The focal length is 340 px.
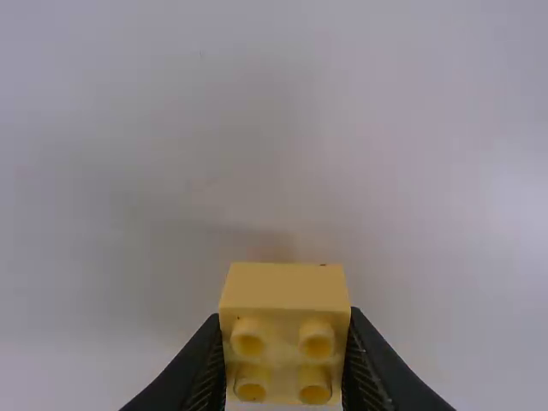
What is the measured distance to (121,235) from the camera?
0.102 metres

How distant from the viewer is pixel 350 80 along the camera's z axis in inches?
3.78

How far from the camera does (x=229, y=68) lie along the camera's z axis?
0.303 feet

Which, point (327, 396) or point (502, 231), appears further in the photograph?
point (502, 231)

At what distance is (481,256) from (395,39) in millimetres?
78

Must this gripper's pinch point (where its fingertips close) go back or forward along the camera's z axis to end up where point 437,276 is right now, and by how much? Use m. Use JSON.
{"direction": "forward", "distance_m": 0.022}

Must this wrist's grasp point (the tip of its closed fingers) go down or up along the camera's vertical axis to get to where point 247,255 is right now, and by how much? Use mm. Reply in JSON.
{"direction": "up", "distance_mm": 19}

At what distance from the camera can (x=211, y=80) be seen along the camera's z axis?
93 millimetres

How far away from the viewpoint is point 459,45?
3.75 inches

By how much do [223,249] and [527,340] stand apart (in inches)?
4.66

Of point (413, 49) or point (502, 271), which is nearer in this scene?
point (413, 49)

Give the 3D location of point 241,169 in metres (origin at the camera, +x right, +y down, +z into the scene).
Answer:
(-0.012, -0.012, 0.101)

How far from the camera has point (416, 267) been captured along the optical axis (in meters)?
0.114

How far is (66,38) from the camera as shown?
0.087 meters

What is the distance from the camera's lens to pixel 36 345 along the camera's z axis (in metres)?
0.112

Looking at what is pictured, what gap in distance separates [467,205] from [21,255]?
142mm

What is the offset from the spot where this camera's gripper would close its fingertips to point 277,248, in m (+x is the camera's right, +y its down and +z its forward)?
(-0.002, -0.022, 0.013)

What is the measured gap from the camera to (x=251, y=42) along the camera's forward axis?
3.58 inches

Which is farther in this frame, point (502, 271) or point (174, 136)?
point (502, 271)

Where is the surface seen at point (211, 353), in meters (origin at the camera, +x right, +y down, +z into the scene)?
(-0.015, 0.032, 0.073)

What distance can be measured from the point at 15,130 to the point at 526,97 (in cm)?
14.8

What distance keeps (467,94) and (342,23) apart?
0.043 metres

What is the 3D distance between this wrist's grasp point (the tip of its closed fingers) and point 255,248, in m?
0.026

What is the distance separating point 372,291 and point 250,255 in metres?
0.044

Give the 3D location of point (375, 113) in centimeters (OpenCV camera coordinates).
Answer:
(2.8, -2.8, 9.9)
